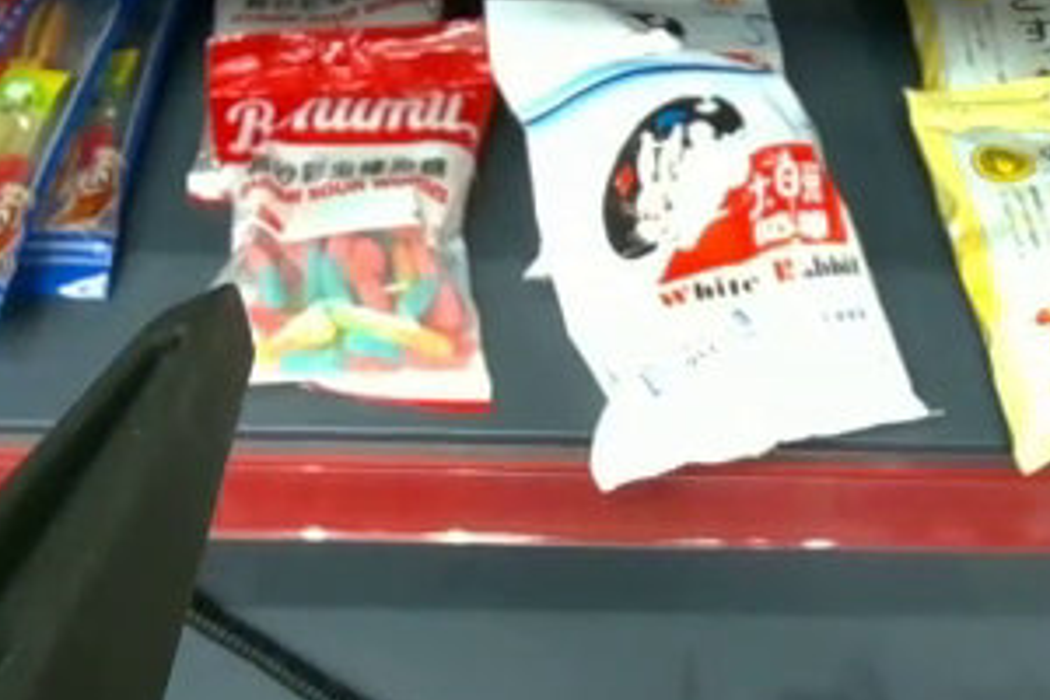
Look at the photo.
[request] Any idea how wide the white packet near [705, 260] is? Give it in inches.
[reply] Roughly 4.5 inches.
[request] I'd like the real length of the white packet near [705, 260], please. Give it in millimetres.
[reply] 175 millimetres, roughly.
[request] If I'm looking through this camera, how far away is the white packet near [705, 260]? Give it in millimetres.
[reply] Somewhere near 445 millimetres.
